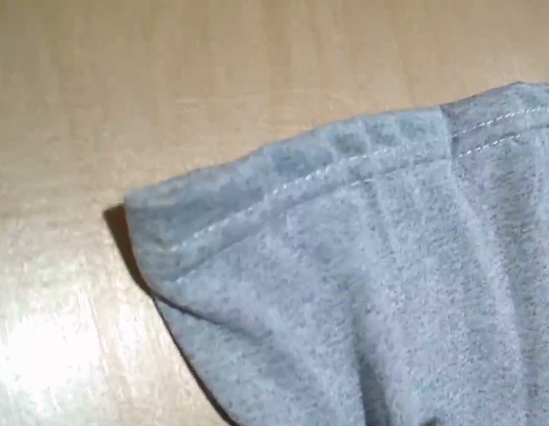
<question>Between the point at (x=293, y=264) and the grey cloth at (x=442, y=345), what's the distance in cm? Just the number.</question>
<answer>5.6</answer>
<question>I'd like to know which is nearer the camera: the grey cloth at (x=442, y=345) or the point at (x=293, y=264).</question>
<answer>point at (x=293, y=264)</answer>
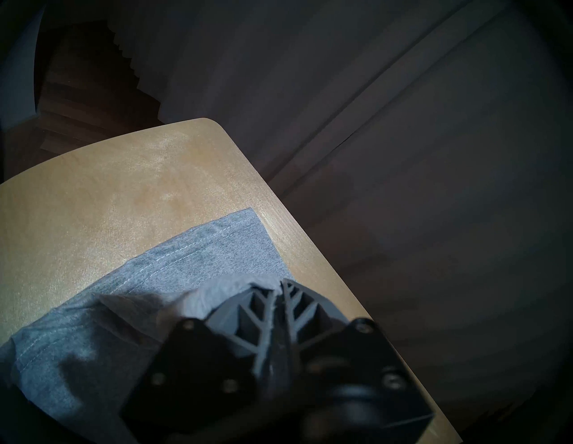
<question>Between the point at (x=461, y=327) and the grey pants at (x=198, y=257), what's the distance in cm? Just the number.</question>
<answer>104.9</answer>
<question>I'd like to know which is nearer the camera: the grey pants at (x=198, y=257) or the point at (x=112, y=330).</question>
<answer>point at (x=112, y=330)</answer>
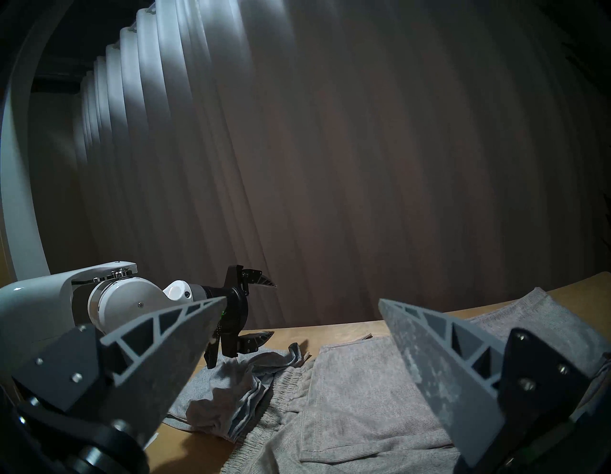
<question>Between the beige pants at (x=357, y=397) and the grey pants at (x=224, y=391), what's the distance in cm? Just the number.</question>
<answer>19.7</answer>
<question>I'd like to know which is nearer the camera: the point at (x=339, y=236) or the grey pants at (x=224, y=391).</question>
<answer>grey pants at (x=224, y=391)</answer>
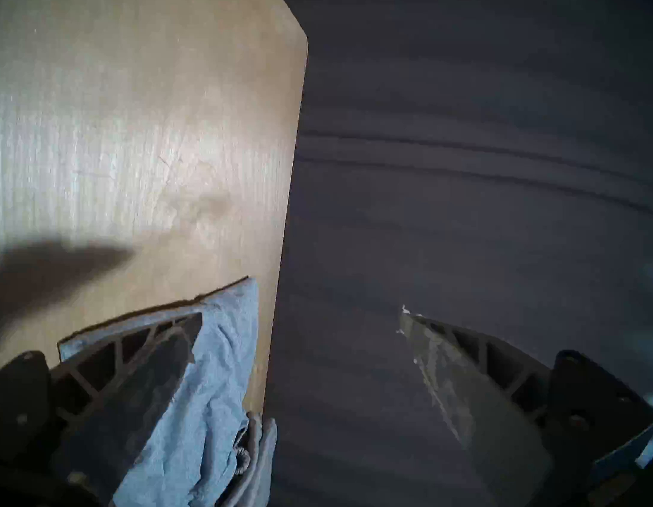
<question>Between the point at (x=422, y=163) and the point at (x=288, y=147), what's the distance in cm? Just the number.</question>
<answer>58.2</answer>
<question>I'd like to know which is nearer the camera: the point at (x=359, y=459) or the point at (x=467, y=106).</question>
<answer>point at (x=467, y=106)</answer>
